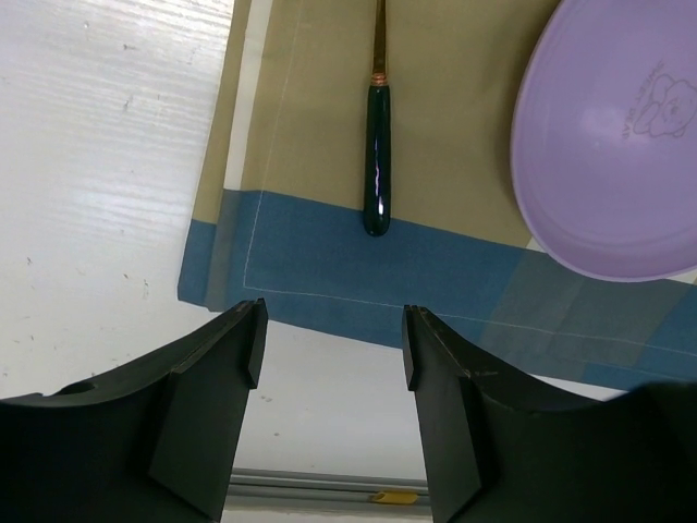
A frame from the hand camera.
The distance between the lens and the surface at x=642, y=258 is 26.7 centimeters.
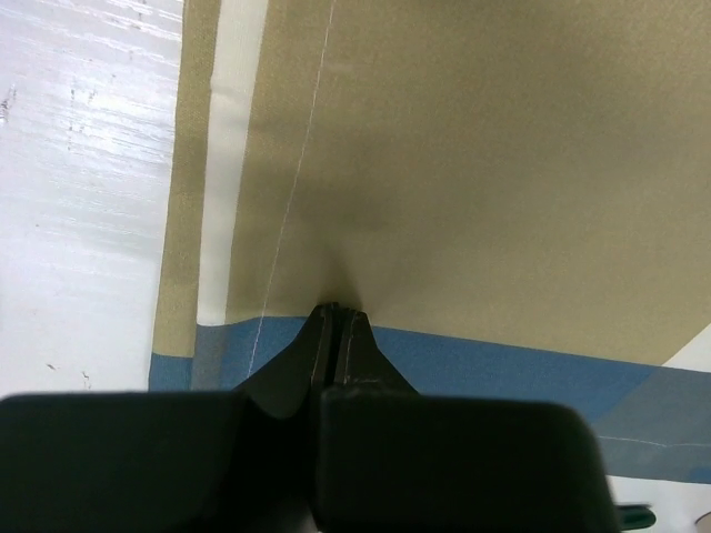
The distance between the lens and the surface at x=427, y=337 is 15.9 centimeters.
